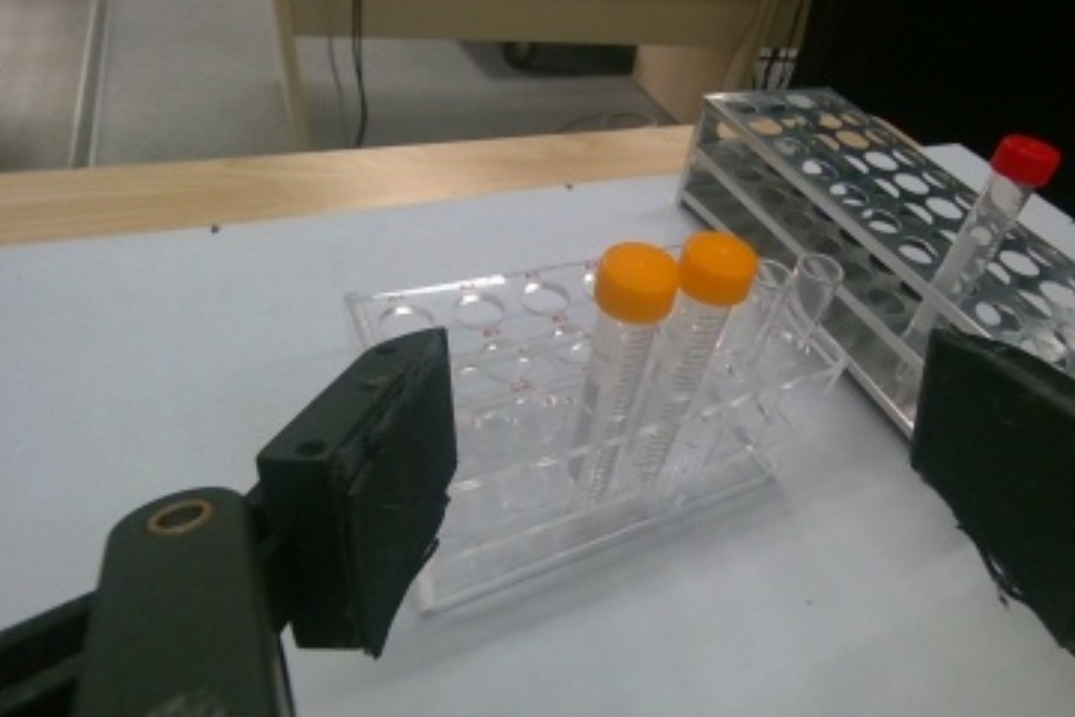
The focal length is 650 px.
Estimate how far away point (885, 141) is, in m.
0.375
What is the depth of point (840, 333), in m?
0.326
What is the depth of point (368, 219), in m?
0.353
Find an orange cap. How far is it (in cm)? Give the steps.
Location: (637, 276)
Edges: (598, 282), (676, 282)
Apparent size = 676 - 598 = 78 px
True size: about 1.9 cm
Distance = focal length * true size / apparent size = 650 * 1.9 / 78 = 15.8 cm
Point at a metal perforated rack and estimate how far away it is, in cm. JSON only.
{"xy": [804, 177], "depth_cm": 32.2}
